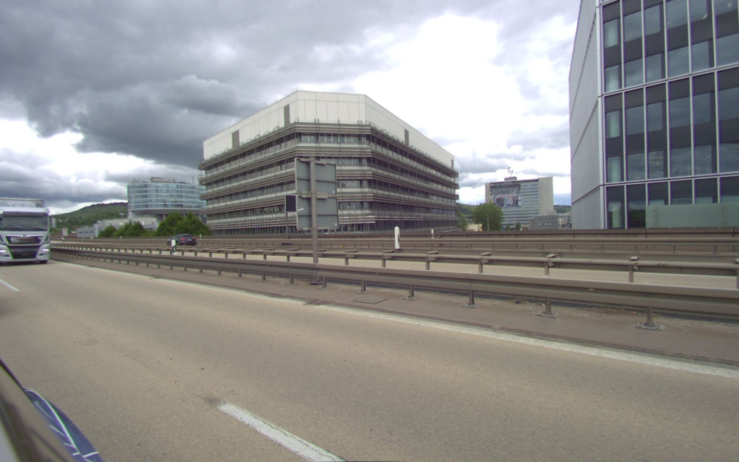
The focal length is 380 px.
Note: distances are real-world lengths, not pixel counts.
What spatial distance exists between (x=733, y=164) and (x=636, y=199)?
270 inches

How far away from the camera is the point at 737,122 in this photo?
30574mm

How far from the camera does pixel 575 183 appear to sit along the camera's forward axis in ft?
226

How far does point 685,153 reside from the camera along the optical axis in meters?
32.8

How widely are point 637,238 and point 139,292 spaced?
1936 cm

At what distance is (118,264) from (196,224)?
52.9m

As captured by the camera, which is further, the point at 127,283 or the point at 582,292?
the point at 127,283

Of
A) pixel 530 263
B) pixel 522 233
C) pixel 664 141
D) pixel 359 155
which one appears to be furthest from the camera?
pixel 359 155

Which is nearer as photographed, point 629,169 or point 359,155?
point 629,169

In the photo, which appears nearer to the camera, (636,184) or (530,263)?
(530,263)

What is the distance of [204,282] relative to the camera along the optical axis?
39.0ft

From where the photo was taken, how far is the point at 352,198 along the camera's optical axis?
75.1m

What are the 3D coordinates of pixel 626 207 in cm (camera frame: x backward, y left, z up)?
(-3569, -2438, 203)

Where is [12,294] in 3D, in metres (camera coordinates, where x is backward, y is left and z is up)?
(-10.48, 9.59, -1.72)

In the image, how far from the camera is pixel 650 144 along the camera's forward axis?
113 feet

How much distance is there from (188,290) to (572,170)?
3066 inches

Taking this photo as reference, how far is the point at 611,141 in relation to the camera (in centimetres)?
3663

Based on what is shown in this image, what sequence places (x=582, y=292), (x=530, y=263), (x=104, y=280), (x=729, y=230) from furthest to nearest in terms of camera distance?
(x=729, y=230) > (x=104, y=280) > (x=530, y=263) > (x=582, y=292)

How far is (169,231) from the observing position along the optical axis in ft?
242

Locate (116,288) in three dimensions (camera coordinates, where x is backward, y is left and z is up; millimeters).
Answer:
(-11394, 7335, -1706)

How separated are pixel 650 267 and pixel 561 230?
14578mm

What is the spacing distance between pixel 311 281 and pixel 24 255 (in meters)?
23.1

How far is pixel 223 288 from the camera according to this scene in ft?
35.9
